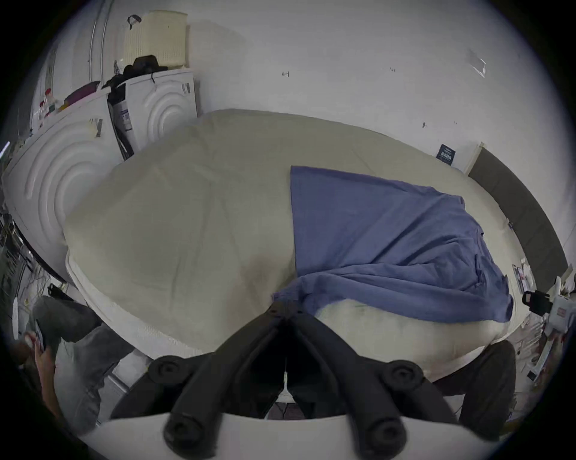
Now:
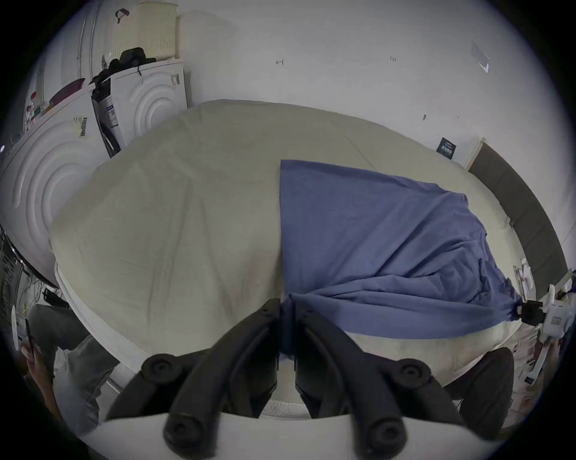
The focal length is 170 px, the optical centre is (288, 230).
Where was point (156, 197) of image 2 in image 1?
[178, 196]
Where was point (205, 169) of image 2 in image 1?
[223, 173]
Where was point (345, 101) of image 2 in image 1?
[347, 111]
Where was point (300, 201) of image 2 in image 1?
[309, 201]
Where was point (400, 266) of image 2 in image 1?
[395, 255]
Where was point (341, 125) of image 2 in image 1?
[344, 135]
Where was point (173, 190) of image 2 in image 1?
[194, 190]
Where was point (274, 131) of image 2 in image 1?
[283, 140]
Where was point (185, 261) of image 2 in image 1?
[209, 250]
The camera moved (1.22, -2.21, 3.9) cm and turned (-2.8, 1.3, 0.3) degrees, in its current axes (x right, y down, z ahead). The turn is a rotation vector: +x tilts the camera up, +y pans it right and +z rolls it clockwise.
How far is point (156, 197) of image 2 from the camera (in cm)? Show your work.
In image 1: (178, 196)
Lens distortion: too large to triangulate
Depth ≈ 25.5 cm
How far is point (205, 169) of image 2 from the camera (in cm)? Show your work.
In image 1: (223, 173)
Lens distortion: too large to triangulate
Depth ≈ 30.8 cm
